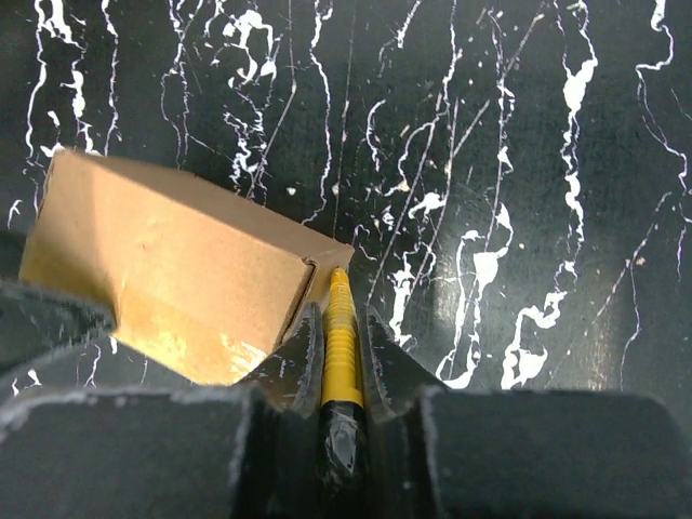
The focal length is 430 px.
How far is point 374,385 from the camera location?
8.2 centimetres

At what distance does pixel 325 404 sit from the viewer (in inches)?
3.60

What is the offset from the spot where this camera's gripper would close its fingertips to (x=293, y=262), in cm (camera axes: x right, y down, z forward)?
(-1.8, -2.0, 0.1)

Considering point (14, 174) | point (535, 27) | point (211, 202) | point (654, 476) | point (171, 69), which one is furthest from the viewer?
point (14, 174)

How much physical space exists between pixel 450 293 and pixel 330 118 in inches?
4.88

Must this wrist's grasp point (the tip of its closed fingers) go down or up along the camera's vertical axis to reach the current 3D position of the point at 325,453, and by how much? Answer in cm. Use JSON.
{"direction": "down", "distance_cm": 1.8}

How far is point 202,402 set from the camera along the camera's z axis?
3.4cm

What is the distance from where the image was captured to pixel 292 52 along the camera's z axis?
248 millimetres

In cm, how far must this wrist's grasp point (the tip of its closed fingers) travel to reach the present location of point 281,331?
2.4

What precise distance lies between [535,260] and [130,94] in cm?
26.6

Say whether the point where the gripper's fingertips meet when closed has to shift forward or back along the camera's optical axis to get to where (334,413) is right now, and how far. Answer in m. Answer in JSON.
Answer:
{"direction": "back", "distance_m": 0.061}

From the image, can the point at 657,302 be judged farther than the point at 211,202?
Yes

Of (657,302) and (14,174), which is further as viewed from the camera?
(14,174)

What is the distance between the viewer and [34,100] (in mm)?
274

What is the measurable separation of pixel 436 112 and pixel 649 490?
0.235m

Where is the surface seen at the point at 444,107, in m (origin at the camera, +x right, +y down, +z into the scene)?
(0.053, -0.089, 0.239)

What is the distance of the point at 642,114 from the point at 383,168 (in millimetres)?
142

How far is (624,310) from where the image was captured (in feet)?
0.766

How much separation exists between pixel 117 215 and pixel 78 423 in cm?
14.5

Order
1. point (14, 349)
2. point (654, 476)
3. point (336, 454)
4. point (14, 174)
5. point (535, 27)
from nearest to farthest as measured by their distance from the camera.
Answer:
1. point (654, 476)
2. point (336, 454)
3. point (14, 349)
4. point (535, 27)
5. point (14, 174)

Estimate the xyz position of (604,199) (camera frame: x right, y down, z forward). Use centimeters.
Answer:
(14.0, -3.6, 23.1)

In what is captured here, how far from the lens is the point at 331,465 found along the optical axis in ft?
0.266

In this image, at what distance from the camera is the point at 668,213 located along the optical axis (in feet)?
0.744

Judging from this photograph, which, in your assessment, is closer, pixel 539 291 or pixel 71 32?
pixel 539 291

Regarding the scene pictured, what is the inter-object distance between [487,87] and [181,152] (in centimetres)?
18.6

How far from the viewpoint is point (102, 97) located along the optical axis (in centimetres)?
26.7

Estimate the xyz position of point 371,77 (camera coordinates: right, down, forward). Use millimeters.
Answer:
(12, -108, 243)
